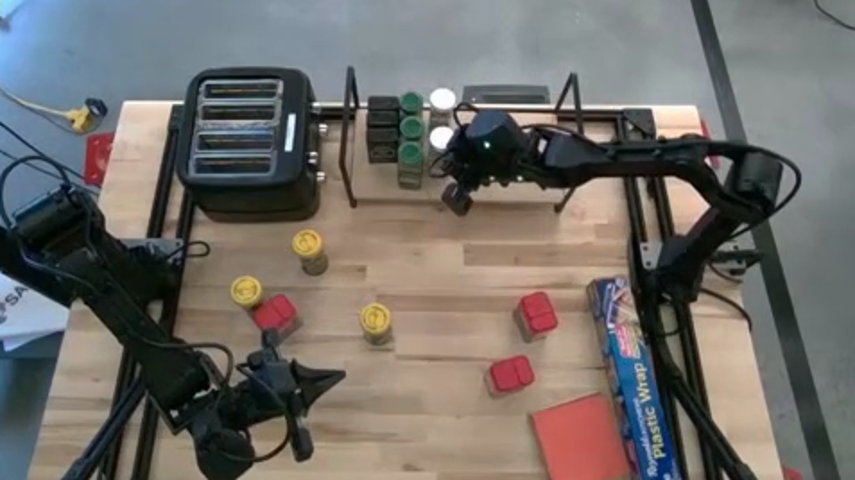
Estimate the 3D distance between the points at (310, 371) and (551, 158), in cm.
45.4
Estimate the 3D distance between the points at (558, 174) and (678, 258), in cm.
25.4
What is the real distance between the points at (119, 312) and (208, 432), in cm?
17.3
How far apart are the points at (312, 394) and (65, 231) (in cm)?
37.2
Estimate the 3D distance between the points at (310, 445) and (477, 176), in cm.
48.4
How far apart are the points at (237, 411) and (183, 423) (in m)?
0.068
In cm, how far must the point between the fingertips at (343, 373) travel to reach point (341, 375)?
0.9
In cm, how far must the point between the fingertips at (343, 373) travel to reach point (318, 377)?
3.9
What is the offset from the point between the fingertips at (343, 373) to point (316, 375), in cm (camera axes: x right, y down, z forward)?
-3.5, -0.4, -2.3
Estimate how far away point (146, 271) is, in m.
0.895
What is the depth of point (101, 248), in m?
0.679
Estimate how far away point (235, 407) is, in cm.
73.1
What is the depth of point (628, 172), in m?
0.767
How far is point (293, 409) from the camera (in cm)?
74.9
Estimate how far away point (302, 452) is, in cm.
71.7
